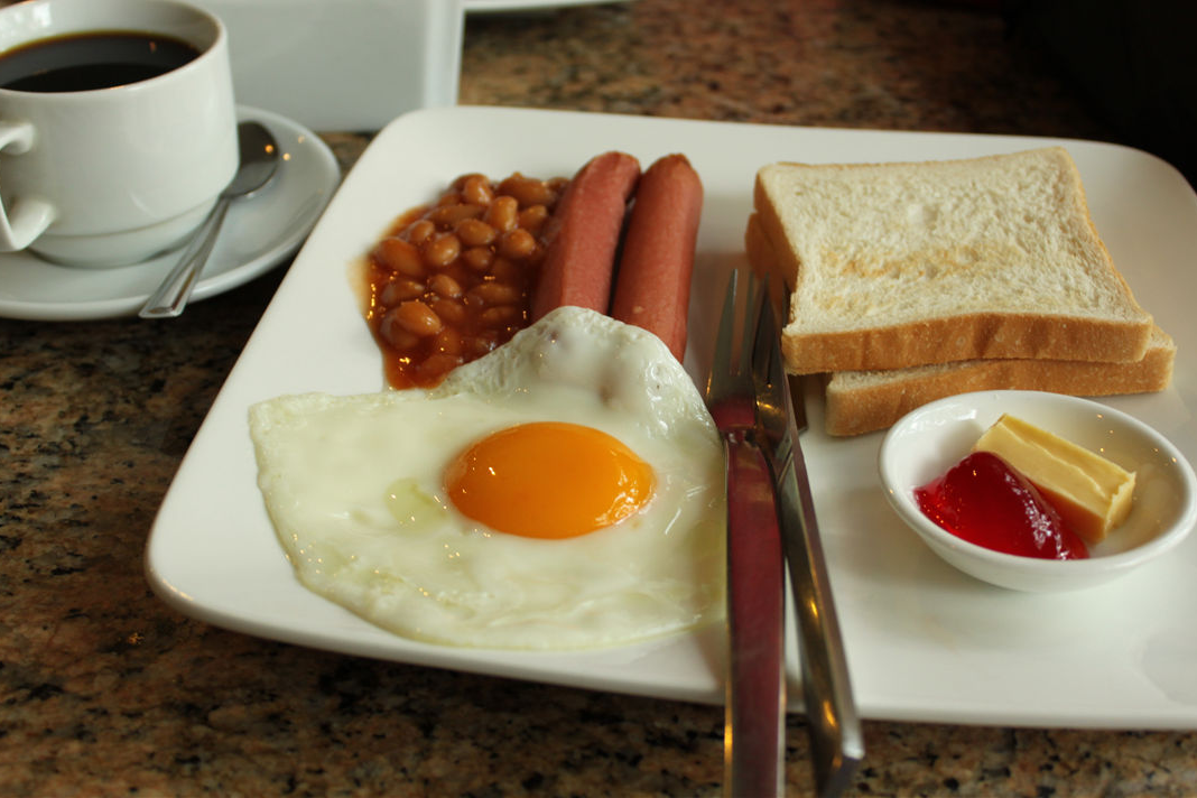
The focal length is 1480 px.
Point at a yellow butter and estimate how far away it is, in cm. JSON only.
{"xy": [1065, 475], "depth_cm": 35.3}
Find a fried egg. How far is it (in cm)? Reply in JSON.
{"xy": [508, 493], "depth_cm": 35.1}
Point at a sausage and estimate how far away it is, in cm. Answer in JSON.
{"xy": [661, 251], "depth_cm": 44.1}
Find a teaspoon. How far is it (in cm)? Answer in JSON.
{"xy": [209, 232], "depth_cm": 46.2}
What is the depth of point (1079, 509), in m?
0.349
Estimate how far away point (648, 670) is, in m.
0.314
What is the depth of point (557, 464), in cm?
35.9
